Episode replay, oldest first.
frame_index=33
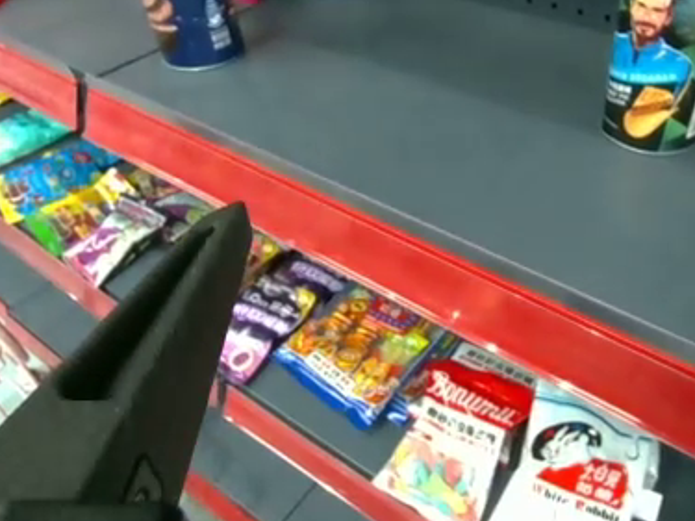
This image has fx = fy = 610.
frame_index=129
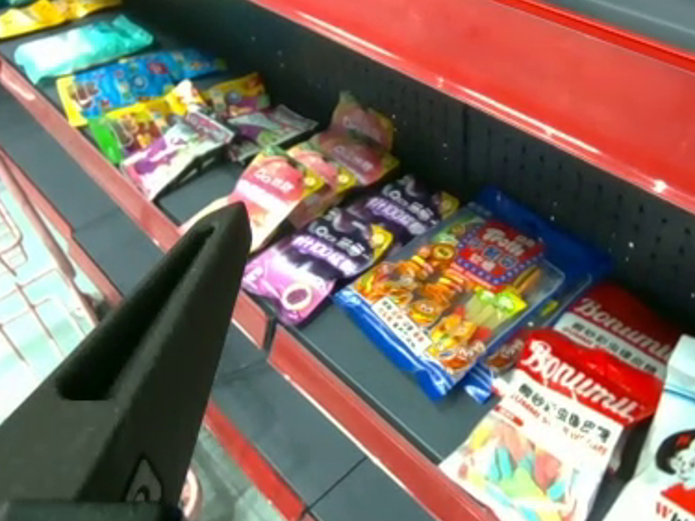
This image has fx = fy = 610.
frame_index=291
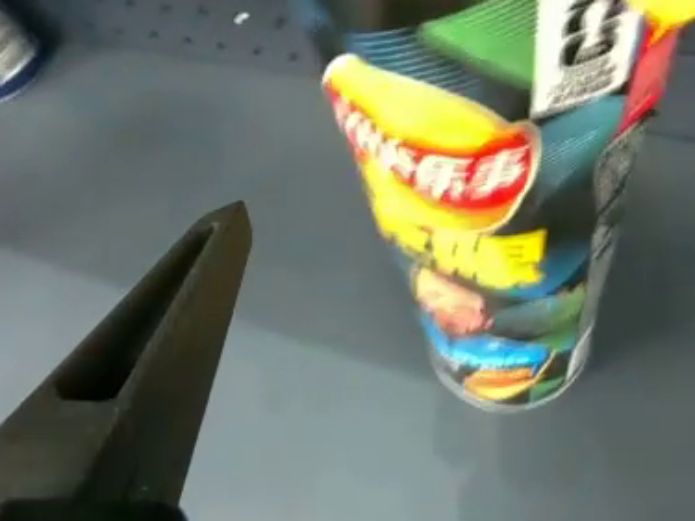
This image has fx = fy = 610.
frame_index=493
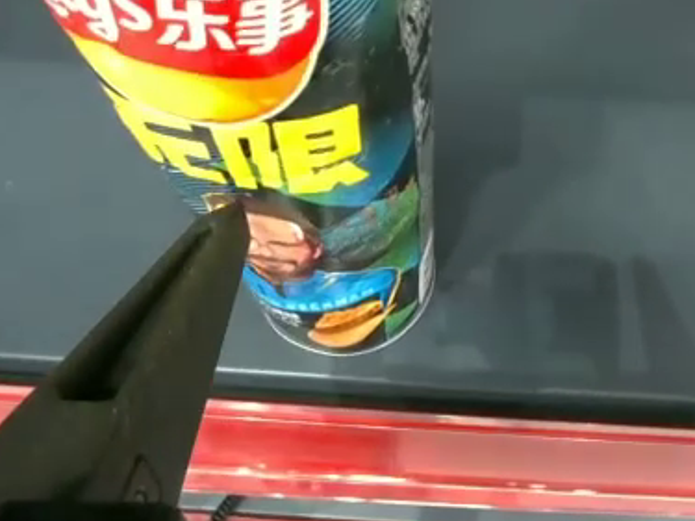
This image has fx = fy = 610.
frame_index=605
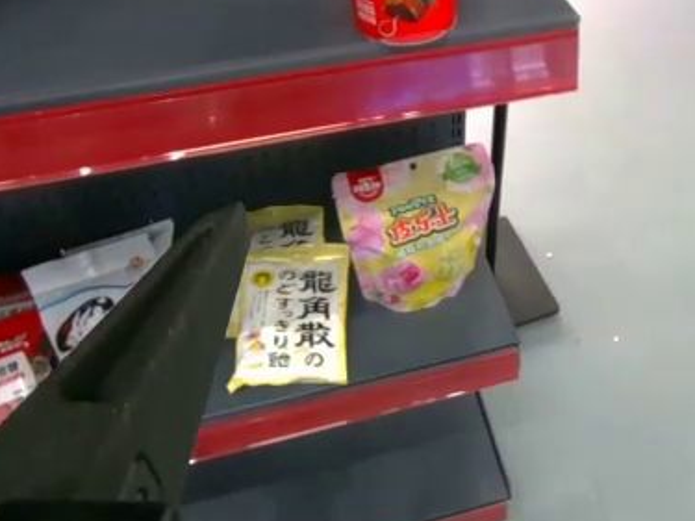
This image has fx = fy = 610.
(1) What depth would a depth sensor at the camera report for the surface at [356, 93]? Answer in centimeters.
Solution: 37.7
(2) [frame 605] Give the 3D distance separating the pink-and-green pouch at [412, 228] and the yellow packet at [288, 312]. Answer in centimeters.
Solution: 18.7
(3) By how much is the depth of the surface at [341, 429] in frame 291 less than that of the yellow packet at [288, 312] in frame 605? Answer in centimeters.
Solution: 49.1
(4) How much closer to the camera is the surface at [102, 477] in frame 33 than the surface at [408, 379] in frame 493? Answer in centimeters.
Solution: 14.3
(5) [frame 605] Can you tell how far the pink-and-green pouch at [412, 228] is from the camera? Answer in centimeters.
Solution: 67.0
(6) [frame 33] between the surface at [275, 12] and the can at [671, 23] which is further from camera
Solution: surface at [275, 12]
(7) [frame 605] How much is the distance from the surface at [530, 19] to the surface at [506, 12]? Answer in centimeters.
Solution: 1.8
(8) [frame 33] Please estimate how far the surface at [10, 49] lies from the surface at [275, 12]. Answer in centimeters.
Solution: 22.8
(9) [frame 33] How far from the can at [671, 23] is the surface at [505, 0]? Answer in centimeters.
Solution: 25.7
